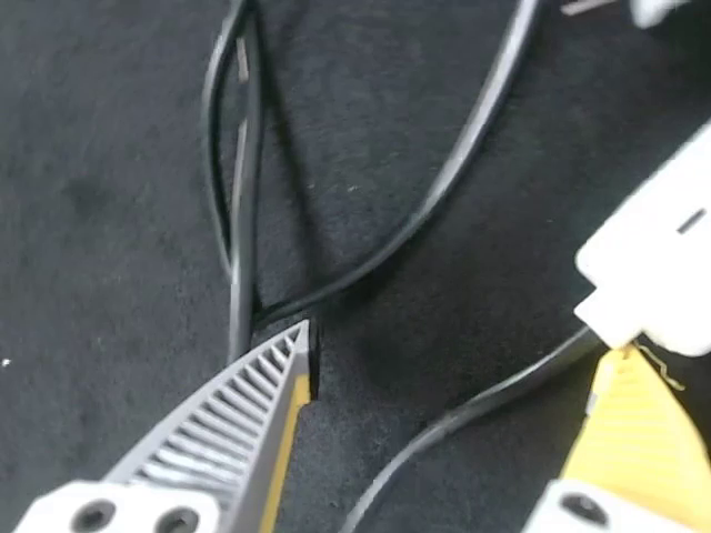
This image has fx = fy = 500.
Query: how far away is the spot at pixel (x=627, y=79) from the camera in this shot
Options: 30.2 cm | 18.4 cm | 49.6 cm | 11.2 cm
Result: 11.2 cm
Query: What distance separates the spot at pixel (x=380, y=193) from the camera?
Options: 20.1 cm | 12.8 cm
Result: 12.8 cm
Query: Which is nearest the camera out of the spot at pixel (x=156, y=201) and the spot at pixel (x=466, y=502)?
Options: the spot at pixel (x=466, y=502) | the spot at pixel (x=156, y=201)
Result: the spot at pixel (x=466, y=502)
